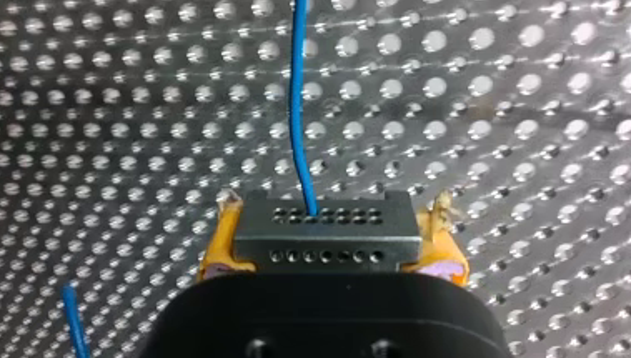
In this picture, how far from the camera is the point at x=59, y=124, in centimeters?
Close to 30.7 cm.

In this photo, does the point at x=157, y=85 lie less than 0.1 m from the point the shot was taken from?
no

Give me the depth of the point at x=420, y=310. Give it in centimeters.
Somewhere near 7.6 cm.

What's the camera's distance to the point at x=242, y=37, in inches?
I'd say 9.8 in.

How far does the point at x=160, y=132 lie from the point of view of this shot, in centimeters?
28.6 cm, roughly.

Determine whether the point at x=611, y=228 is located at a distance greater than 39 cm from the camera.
no

